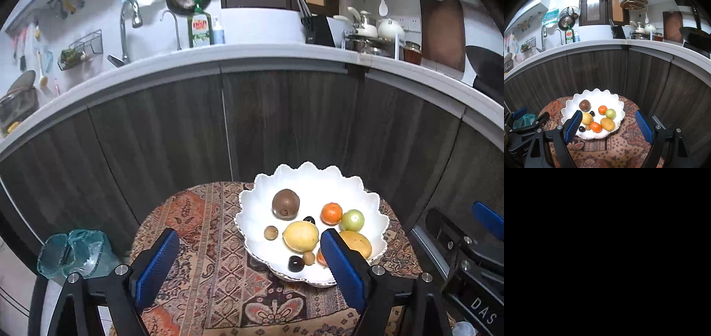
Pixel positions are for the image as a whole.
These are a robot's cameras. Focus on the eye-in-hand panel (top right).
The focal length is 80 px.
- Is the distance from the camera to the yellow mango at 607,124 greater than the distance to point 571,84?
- No.
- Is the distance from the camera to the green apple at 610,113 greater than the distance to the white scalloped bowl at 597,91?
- No.
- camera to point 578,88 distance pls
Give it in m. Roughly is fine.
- Its depth is about 0.60 m.
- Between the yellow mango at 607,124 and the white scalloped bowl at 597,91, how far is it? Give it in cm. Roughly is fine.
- It's about 21 cm.
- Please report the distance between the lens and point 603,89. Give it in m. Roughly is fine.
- Around 0.68 m.
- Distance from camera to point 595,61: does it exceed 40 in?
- No.
